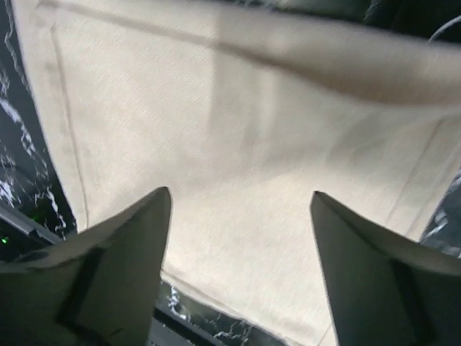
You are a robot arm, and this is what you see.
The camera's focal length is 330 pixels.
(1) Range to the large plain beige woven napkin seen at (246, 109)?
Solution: approx. 173 mm
